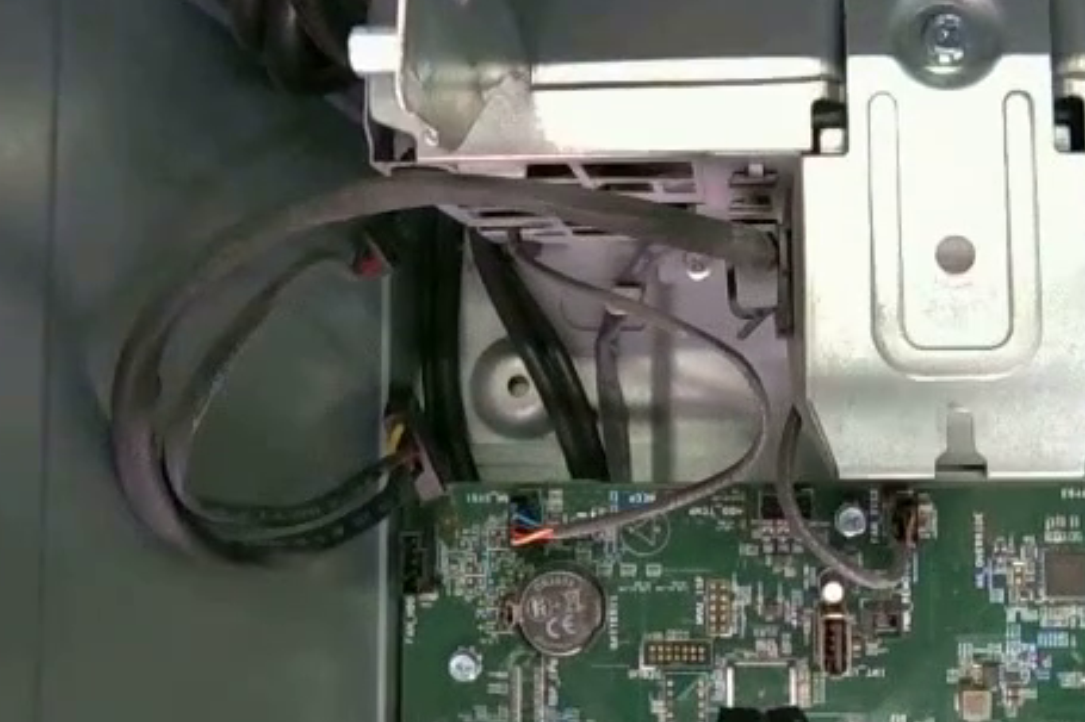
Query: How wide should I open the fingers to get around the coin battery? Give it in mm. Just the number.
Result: 22
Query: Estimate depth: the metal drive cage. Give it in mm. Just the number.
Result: 152
